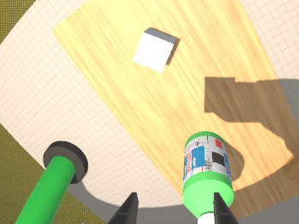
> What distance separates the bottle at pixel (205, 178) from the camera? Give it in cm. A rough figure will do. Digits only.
31
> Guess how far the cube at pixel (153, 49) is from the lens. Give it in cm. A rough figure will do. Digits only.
33
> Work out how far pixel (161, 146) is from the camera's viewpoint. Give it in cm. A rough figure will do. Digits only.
44
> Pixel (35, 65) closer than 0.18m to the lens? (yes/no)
No
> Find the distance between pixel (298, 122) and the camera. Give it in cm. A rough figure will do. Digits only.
38
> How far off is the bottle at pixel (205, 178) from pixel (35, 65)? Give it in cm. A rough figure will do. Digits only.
32
